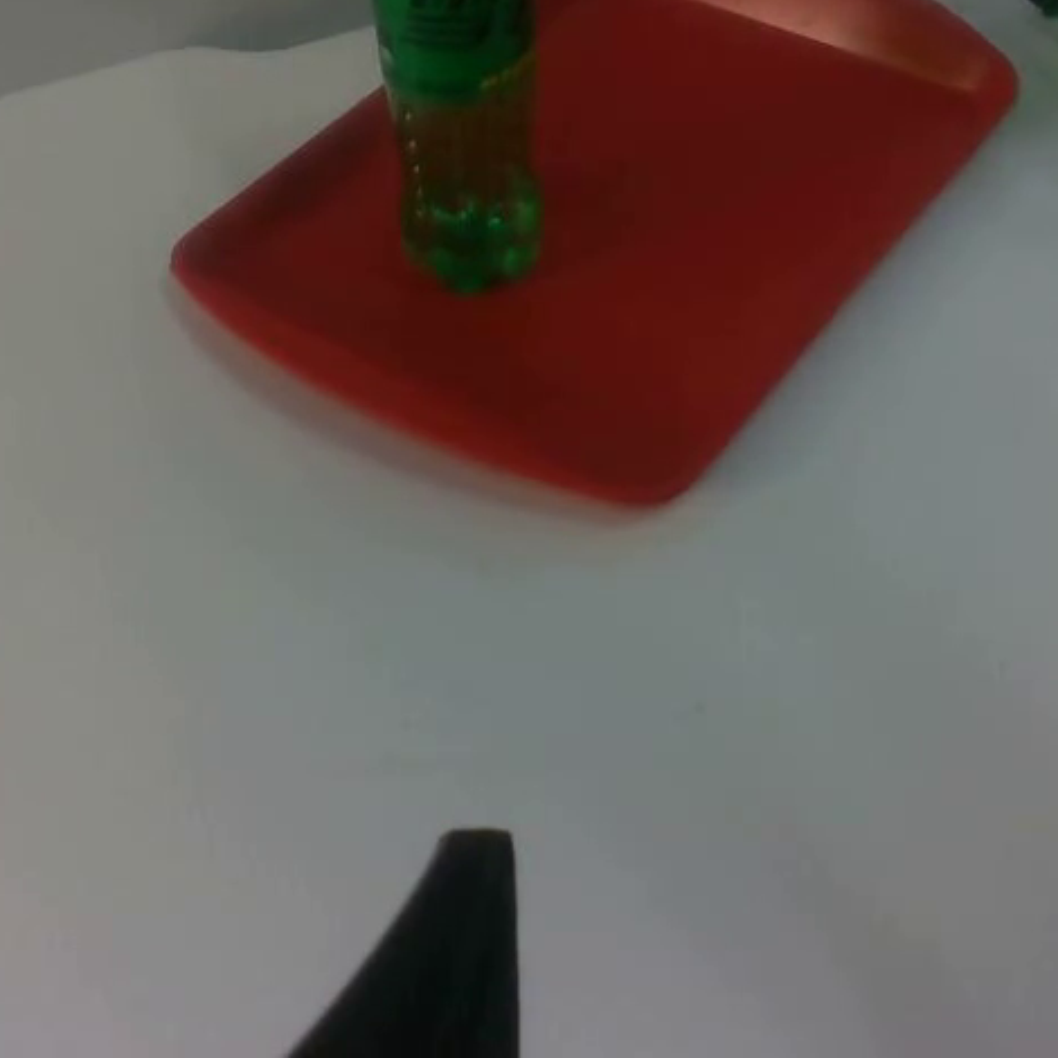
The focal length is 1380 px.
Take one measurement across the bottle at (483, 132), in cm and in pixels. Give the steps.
Real size ≈ 5.3 cm
Opposite edges: (397, 135), (530, 131)
Apparent size = √((530 − 397)² + (135 − 131)²) = 133 px
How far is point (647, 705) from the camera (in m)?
0.463
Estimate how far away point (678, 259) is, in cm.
60.7
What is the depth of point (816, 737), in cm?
45.5
